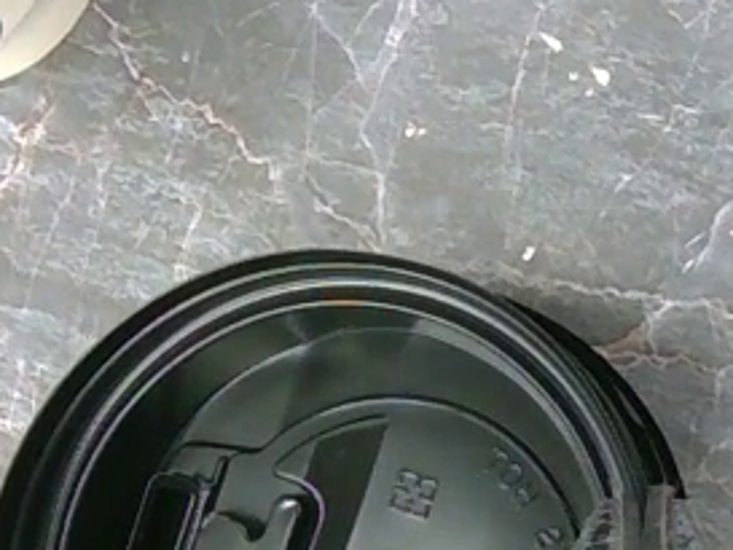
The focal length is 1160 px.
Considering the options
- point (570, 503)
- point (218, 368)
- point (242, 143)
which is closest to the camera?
point (570, 503)

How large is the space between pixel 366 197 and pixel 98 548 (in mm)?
75

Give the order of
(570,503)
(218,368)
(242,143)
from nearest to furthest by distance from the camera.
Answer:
(570,503) < (218,368) < (242,143)

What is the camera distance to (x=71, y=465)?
0.593 ft

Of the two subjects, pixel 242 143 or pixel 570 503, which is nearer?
pixel 570 503

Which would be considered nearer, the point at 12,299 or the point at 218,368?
the point at 218,368

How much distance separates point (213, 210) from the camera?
0.744ft

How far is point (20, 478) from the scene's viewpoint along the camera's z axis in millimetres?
180

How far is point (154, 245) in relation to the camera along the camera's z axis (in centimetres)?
23.1

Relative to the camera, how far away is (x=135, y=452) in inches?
7.23

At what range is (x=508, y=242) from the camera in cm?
20.4

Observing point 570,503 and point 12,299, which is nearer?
point 570,503

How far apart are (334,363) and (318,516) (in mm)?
23

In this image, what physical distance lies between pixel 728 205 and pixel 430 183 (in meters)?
0.053

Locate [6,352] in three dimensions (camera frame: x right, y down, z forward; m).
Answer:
(-0.065, 0.016, 0.241)

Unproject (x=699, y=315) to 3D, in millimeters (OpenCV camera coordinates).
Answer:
(56, 6, 190)

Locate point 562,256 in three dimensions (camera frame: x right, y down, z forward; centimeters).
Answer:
(3.4, -0.3, 20.0)

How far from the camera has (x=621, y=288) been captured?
196 millimetres

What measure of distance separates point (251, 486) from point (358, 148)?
67mm

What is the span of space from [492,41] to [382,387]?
70mm

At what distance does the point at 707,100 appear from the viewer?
0.631ft

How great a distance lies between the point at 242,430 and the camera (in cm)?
18.2

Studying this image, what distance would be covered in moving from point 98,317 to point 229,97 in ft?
0.157
